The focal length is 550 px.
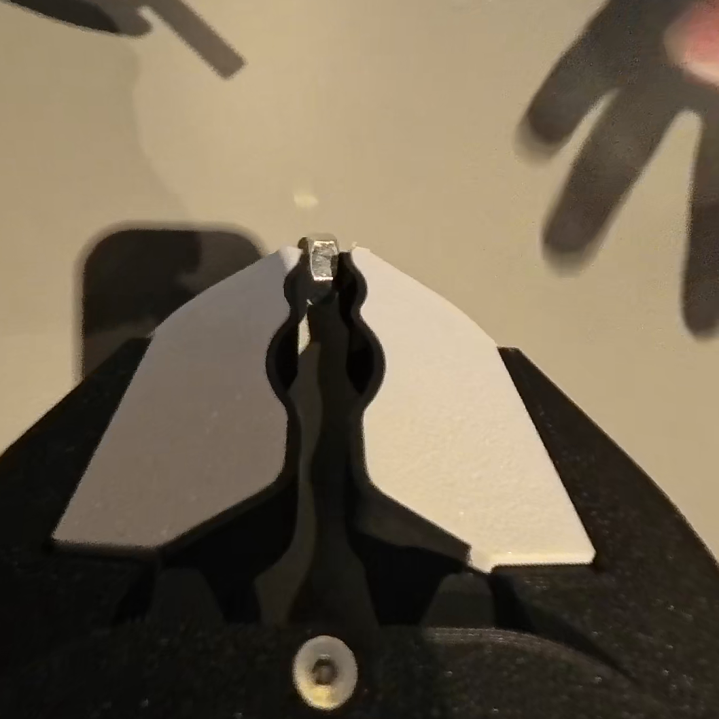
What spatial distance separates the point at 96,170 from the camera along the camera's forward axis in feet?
0.450

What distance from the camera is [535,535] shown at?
0.069 m

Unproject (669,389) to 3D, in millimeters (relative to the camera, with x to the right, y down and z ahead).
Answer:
(90, 7, 171)

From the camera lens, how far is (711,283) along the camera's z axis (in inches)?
7.00

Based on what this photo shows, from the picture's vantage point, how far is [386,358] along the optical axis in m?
0.090

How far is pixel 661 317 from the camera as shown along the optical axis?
173mm

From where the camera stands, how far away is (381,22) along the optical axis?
0.526ft

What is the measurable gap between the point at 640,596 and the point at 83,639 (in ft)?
0.185

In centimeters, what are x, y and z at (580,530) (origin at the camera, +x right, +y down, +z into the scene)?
(2.6, 1.9, 7.0)

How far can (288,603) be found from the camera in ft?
0.462

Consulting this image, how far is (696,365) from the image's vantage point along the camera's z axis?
0.570ft

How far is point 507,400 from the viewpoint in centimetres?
8.5

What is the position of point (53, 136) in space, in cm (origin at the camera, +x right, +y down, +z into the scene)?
(-8.3, -6.1, 13.5)
